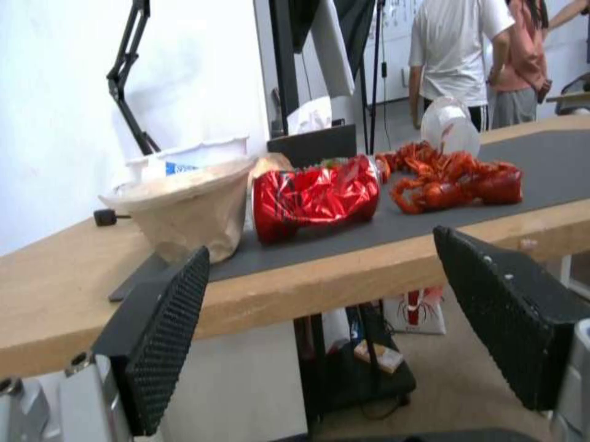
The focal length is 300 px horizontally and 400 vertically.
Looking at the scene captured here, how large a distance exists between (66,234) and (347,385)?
0.955 metres

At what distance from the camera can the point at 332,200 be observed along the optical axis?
296mm

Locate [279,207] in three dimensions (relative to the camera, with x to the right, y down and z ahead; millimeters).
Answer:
(-16, -14, 290)

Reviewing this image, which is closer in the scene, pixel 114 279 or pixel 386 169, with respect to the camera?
pixel 114 279

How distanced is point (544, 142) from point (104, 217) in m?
0.839

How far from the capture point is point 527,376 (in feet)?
0.257

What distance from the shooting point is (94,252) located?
43.8cm

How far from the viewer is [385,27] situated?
2.434 m

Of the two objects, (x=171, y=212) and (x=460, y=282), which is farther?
(x=171, y=212)

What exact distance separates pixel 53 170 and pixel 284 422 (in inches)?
35.39

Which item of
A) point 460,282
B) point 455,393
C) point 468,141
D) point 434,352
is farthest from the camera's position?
point 434,352

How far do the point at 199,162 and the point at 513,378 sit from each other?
45.5 centimetres

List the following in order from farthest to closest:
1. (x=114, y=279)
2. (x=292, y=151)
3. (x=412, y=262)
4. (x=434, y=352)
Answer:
(x=434, y=352), (x=292, y=151), (x=114, y=279), (x=412, y=262)

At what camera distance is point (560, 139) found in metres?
0.521

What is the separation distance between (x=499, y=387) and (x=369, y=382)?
0.489 meters

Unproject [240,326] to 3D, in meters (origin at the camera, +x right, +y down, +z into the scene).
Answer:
(-0.042, 0.056, 0.225)

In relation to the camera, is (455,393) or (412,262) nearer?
(412,262)

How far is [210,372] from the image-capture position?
0.953 metres

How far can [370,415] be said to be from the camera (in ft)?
3.619

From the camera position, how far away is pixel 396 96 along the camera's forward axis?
8.353 ft

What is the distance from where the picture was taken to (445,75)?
1.832 m

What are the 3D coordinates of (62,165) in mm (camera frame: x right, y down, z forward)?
(-642, -127, 811)

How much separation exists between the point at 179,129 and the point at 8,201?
0.494 metres
